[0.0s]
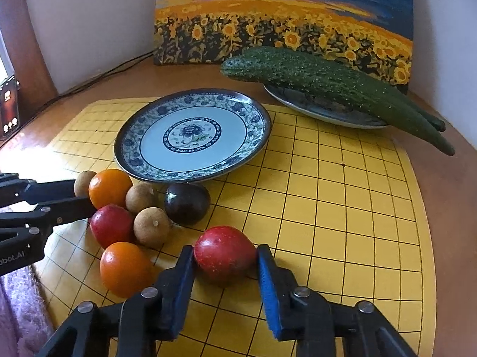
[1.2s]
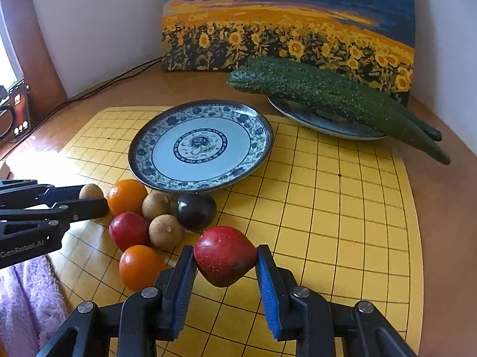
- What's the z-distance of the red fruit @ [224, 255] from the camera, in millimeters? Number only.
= 101
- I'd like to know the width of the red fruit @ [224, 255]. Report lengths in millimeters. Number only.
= 30
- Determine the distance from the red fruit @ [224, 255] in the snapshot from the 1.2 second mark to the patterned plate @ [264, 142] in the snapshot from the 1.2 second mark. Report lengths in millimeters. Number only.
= 138
